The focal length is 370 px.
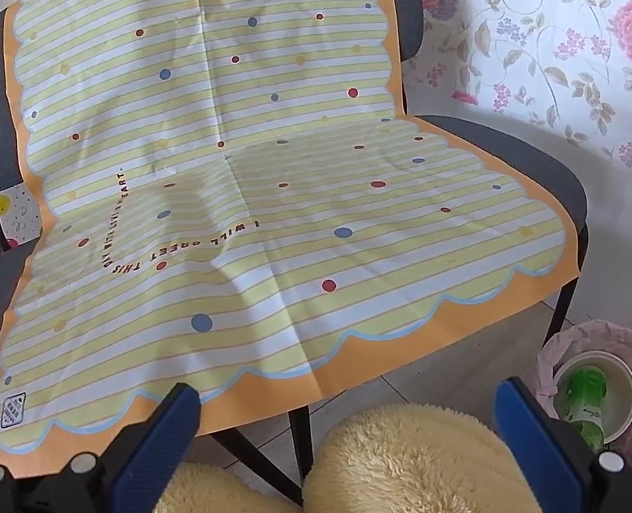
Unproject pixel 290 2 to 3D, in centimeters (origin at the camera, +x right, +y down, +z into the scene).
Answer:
(-4.5, -36.7, 43.6)

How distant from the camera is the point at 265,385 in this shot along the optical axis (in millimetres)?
227

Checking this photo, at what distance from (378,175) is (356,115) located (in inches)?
8.03

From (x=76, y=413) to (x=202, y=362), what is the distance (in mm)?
101

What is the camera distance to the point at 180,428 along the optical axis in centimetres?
9.4

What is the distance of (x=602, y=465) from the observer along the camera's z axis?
0.05 metres

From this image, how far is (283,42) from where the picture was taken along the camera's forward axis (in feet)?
1.51

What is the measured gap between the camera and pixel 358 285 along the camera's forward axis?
0.857 ft

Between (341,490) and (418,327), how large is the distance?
0.13 metres

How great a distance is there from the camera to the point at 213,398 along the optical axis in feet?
0.70

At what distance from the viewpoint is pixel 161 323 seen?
0.24m

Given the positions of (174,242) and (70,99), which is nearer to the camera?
(174,242)

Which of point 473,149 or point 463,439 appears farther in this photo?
point 473,149

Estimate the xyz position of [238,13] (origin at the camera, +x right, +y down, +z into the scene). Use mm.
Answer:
(-112, -333, 415)

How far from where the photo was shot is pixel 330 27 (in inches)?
18.60

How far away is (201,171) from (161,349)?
0.964 feet

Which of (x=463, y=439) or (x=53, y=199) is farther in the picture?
(x=53, y=199)

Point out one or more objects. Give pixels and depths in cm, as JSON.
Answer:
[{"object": "green plastic bottle", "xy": [584, 402], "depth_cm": 36.1}, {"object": "striped yellow sheet", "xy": [241, 193], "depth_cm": 36.5}, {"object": "white paper cup", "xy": [616, 390], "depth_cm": 38.2}]
